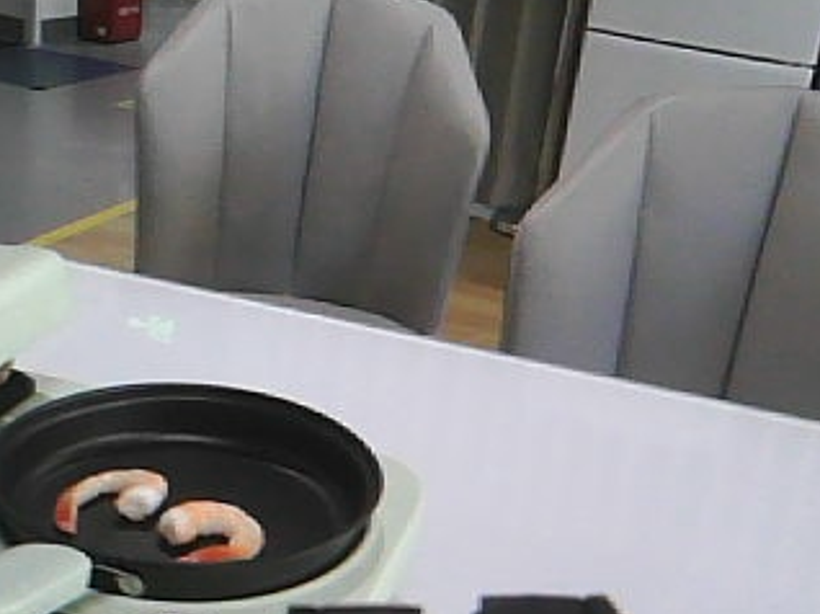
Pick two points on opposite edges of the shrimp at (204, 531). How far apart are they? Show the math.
True size ≈ 4.1 cm
Endpoints: (158, 531), (261, 531)
Size in pixels = 261 - 158 = 103 px
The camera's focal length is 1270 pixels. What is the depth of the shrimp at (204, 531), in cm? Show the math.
Depth = focal length × true size / size in pixels = 1270 × 4.1 / 103 = 50.6 cm
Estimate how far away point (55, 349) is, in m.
0.826
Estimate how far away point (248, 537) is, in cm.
51.5
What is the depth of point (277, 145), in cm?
183.5
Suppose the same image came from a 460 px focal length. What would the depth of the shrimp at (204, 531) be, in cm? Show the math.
Depth = focal length × true size / size in pixels = 460 × 4.1 / 103 = 18.3 cm
